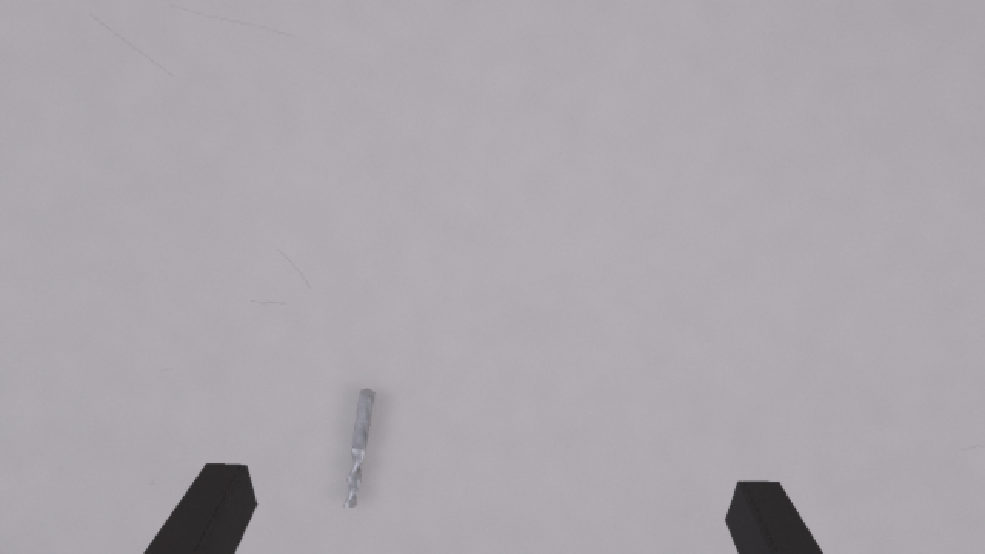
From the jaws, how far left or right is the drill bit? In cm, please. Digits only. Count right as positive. -5.8
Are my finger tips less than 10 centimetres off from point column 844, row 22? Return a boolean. False
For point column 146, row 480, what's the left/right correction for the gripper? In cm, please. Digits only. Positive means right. -17.0
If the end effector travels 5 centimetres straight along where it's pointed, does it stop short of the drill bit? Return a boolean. True
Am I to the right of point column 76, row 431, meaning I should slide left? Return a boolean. True
